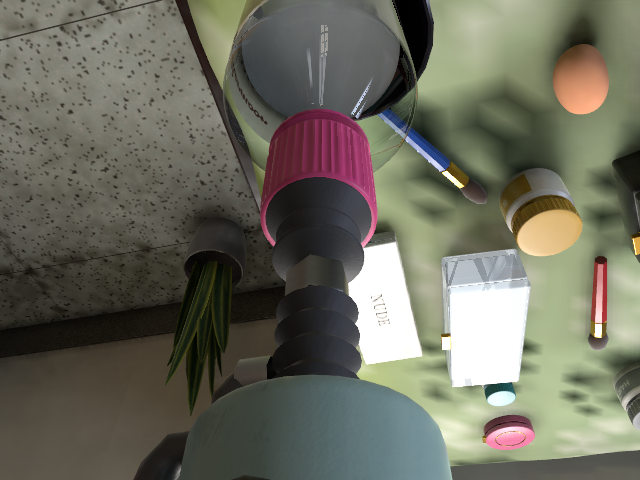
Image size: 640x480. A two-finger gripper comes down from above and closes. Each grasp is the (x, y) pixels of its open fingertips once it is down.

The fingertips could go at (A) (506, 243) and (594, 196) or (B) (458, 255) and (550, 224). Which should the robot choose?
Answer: A

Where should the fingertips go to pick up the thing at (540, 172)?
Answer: [[495, 229], [583, 191]]

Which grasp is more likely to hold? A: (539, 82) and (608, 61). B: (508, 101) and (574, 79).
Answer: A

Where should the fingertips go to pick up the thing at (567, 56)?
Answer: [[535, 83], [612, 61]]

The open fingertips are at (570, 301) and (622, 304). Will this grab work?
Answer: Yes

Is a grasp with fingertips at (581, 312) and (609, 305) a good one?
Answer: Yes

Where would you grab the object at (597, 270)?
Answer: [[579, 305], [612, 299]]

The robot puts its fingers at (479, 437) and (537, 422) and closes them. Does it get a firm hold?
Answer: Yes

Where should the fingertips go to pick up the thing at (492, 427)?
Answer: [[476, 434], [537, 424]]

